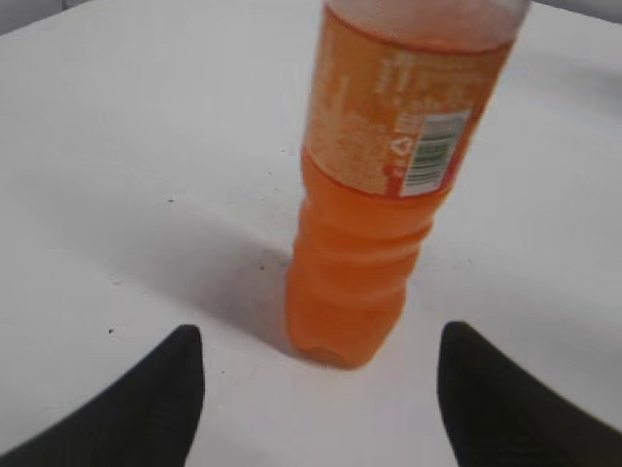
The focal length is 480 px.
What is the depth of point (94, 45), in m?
0.428
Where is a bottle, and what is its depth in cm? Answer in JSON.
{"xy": [409, 68], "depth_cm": 13.1}
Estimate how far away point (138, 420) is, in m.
0.079
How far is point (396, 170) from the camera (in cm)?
15.5
